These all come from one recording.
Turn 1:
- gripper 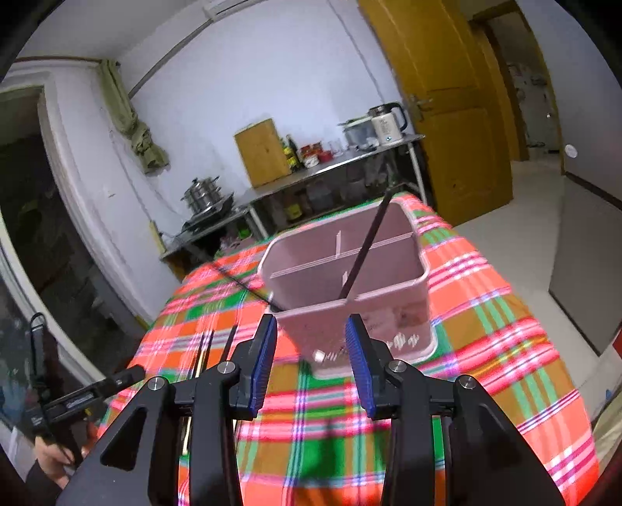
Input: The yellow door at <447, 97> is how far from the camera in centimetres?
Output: 106.1 cm
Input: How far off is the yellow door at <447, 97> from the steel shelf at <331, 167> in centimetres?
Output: 94.2 cm
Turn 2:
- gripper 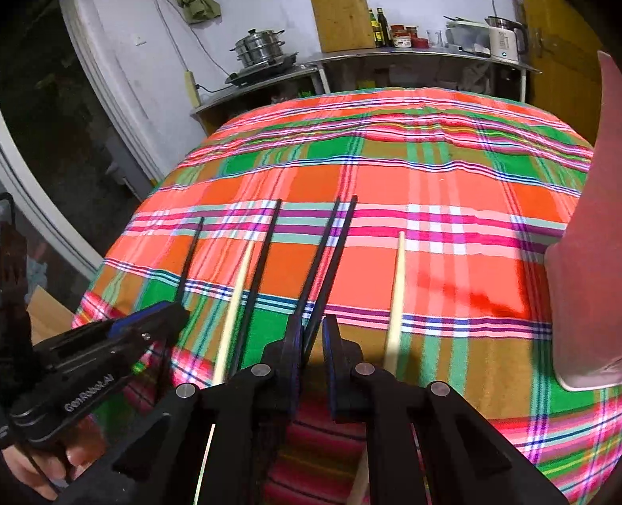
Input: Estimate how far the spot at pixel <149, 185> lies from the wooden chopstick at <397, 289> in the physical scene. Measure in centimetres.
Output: 189.5 cm
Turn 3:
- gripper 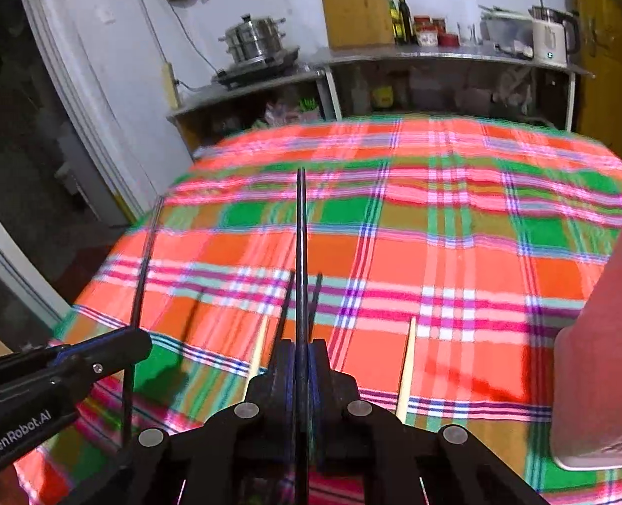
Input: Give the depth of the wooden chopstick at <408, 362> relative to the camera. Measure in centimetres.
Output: 17.6 cm
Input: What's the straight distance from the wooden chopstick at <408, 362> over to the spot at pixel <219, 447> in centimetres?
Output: 14.4 cm
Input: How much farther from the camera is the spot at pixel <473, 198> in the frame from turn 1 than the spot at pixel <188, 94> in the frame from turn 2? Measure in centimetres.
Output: 39.4 cm
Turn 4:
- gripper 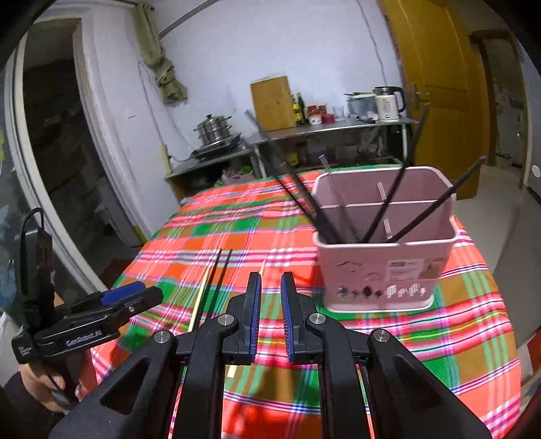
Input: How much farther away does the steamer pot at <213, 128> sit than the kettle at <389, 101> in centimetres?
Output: 41.9 cm
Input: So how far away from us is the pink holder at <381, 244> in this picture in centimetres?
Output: 15.9 cm
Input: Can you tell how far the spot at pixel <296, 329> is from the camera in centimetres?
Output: 7.6 cm
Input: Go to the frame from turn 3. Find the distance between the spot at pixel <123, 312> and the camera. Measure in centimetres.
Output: 26.5 cm
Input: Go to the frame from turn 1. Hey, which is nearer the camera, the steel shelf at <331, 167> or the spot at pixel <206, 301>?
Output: The spot at pixel <206, 301>
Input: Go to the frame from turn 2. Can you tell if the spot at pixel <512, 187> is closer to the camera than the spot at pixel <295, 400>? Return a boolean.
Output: False
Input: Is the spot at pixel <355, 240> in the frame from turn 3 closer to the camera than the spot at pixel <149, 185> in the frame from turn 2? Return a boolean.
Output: True
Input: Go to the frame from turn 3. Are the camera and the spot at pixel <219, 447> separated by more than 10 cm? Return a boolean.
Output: False
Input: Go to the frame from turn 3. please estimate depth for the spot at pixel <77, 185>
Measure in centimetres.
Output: 184.2 cm
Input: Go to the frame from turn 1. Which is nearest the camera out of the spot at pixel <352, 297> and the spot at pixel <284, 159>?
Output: The spot at pixel <352, 297>
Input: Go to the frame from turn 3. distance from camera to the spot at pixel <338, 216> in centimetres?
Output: 28.5 cm
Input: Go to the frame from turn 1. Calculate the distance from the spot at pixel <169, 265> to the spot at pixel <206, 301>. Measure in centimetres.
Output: 121.1 cm
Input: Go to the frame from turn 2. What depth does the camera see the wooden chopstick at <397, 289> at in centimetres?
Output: 12.8 cm
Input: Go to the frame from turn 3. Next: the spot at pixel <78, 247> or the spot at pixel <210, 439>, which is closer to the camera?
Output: The spot at pixel <210, 439>
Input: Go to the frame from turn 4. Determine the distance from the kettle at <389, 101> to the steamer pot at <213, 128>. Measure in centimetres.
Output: 120.5 cm
